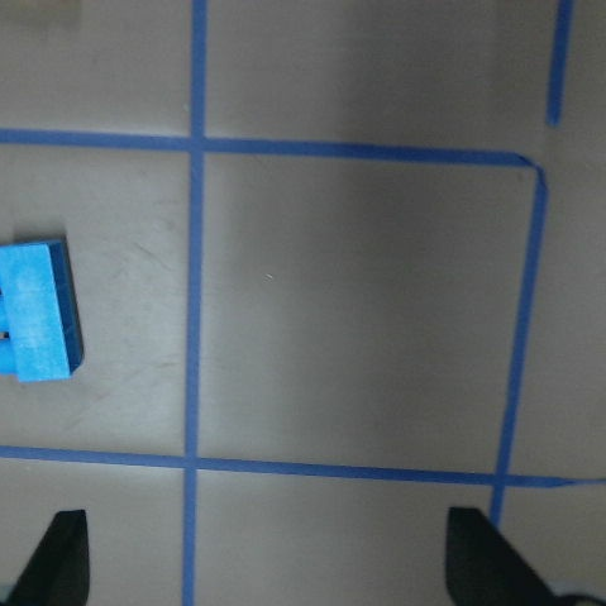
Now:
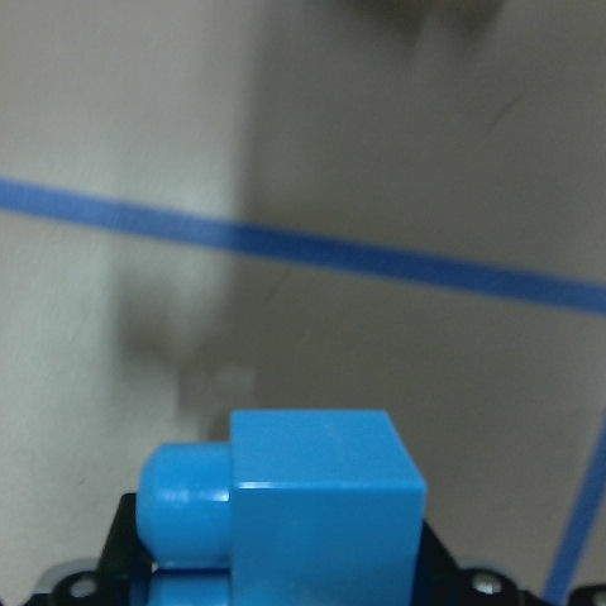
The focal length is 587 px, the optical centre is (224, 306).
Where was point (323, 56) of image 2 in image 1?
[11, 45]
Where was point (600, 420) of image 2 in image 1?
[186, 207]
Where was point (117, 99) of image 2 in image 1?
out of view
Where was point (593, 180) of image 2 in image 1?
[148, 86]
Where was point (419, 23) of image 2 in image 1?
[50, 25]
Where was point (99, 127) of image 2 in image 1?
out of view
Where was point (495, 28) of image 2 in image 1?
[84, 22]
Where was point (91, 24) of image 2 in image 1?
out of view
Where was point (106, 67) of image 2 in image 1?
out of view
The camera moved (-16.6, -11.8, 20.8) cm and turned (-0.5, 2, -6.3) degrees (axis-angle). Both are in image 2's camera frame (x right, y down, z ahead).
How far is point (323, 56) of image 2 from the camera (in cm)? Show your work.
Match in image 1: (11, 45)
Lens distortion: small
Corrected for the turn = (11, 45) rotated by (0.5, -2, 6.3) degrees = (18, 12)
Disparity in x = 18 − 323 = -305 px
Pixels from centre = 18 − 224 = -206 px
Depth = (focal length × move right − pixels from centre × move ahead) ÷ disparity = (587 × (-16.6) − (-206) × 20.8) ÷ (-305) = (-9744.2 − (-4284.8)) ÷ (-305) = -5459.4 ÷ (-305) = 17.9 cm
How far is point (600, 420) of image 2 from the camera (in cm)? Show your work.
Match in image 1: (186, 207)
Lens distortion: small
Corrected for the turn = (186, 207) rotated by (0.5, -2, 6.3) degrees = (177, 197)
Disparity in x = 177 − 600 = -423 px
Pixels from centre = 177 − 224 = -47 px
Depth = (focal length × move right − pixels from centre × move ahead) ÷ disparity = (587 × (-16.6) − (-47) × 20.8) ÷ (-423) = (-9744.2 − (-977.6)) ÷ (-423) = -8766.6 ÷ (-423) = 20.7 cm
